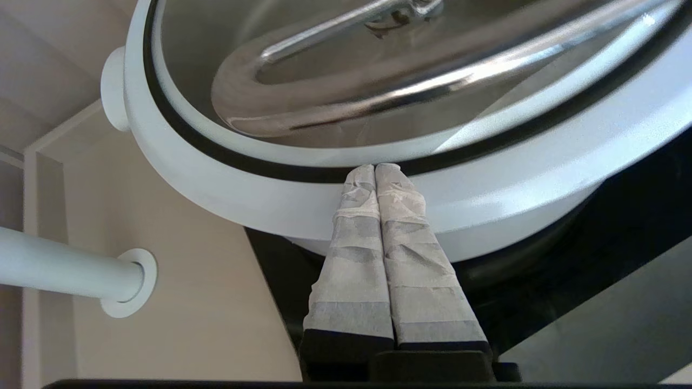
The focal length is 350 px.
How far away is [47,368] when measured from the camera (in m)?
0.26

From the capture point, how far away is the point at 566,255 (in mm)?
205

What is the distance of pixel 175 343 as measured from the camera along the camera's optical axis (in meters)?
0.26

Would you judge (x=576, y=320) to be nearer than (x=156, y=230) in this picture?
Yes

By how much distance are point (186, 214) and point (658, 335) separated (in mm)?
326

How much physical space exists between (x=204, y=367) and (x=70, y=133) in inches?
11.50

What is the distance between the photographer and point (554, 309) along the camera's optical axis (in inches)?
7.82

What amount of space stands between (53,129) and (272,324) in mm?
333

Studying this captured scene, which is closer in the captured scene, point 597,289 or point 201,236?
point 597,289

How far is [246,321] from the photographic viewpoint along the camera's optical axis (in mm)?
250

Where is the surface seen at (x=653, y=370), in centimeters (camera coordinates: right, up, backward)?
(15.8, -8.9, -17.9)

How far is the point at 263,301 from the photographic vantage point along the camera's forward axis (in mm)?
251

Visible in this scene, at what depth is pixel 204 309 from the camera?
26.3 centimetres

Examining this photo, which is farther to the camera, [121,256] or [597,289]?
[121,256]

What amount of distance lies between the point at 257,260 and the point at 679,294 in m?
0.26

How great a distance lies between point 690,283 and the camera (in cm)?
18.6

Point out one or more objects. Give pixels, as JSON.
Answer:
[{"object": "handle", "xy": [335, 102]}]

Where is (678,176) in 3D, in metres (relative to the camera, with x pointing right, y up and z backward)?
(0.191, 0.013, -0.200)
